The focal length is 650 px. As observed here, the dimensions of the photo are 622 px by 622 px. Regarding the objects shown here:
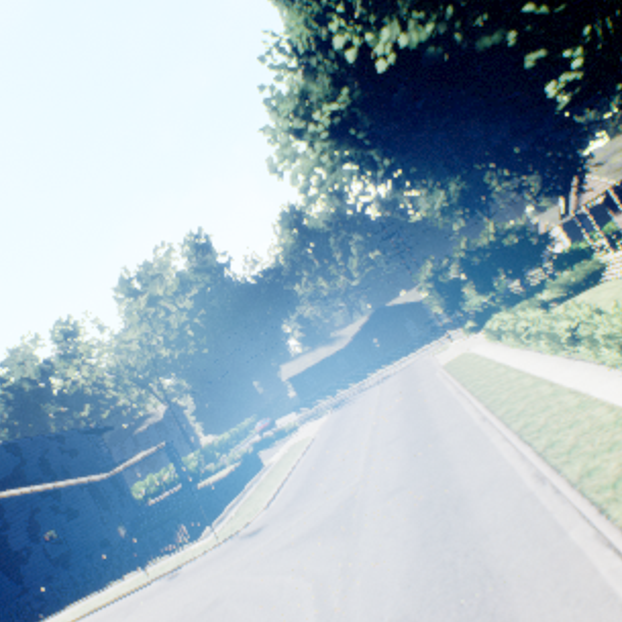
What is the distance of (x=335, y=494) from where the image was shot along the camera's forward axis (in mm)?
21050

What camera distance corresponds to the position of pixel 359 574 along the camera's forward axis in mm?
12515

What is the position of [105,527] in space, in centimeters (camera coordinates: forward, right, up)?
(3437, -1157, -1218)

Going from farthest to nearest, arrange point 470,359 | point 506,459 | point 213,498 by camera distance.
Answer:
point 470,359 > point 213,498 > point 506,459

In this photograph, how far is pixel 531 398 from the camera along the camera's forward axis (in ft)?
64.3

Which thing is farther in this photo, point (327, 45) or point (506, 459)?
point (327, 45)

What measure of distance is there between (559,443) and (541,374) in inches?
347

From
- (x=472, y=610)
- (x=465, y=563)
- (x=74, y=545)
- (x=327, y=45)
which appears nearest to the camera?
(x=472, y=610)

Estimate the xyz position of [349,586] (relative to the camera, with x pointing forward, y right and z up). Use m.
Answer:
(12.12, 0.67, -5.22)

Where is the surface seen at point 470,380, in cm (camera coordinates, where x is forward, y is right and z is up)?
(2966, 671, -320)

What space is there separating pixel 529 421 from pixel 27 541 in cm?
2757

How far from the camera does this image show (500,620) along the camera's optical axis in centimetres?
834

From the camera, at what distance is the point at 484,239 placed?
56.2 meters

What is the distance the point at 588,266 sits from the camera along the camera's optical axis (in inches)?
1657

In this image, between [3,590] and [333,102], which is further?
[3,590]

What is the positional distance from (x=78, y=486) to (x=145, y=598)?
1506 cm

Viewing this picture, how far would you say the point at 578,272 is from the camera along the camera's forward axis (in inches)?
1667

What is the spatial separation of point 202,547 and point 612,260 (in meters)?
31.2

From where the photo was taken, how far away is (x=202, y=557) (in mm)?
22121

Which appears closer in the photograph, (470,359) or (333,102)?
(333,102)

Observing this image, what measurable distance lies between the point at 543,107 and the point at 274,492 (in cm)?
1777

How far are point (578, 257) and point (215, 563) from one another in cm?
4348

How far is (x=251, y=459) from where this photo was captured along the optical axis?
39.3 metres
